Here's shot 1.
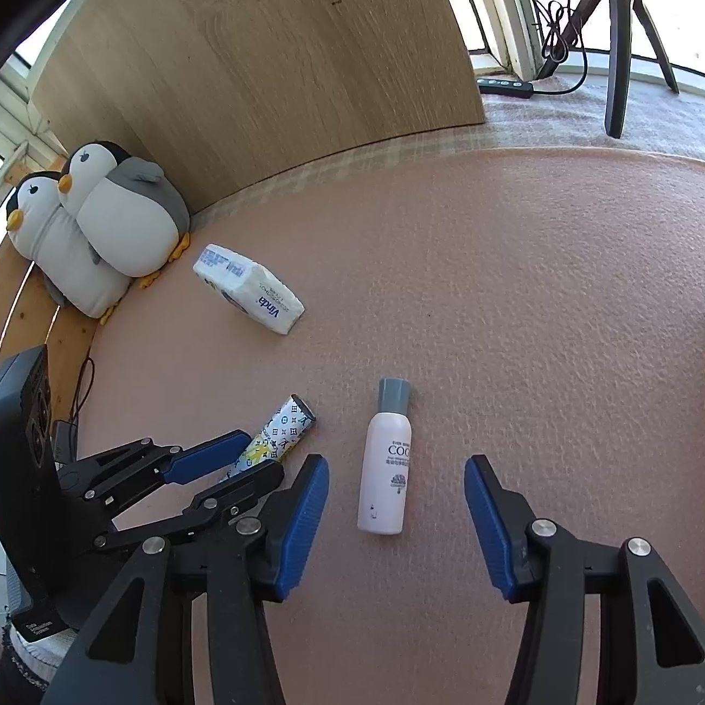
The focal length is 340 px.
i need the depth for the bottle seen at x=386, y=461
14.1 centimetres.
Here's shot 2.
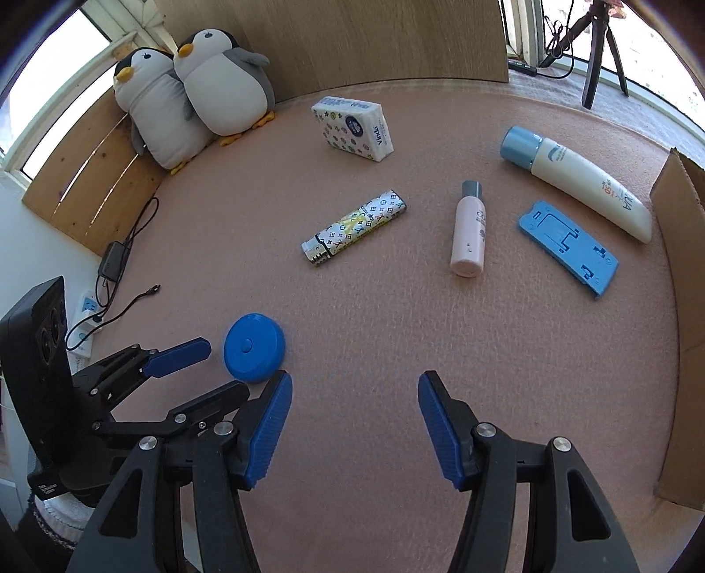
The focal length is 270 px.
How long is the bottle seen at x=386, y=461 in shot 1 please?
7.1 centimetres.
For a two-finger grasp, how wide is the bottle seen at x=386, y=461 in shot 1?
2.1 centimetres.
